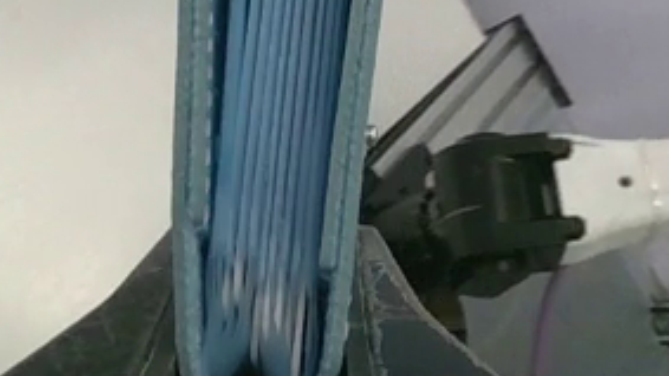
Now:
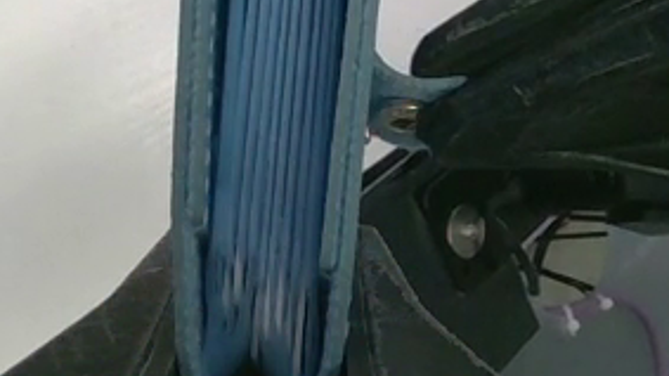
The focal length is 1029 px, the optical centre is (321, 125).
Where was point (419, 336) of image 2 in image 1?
on the gripper
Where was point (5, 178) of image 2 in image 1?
out of view
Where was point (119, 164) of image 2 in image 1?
out of view
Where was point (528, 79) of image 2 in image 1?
moved
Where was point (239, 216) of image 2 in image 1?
moved
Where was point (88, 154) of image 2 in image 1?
out of view
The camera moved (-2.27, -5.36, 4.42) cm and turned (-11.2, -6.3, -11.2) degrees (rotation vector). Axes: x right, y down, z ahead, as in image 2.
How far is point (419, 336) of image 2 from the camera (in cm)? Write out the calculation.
Same point in image 1: it moves with the camera, so can't triangulate
Depth ≈ 9.8 cm
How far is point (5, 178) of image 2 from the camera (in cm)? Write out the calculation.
Same point in image 1: out of view, so can't triangulate
Depth ≈ 42.1 cm
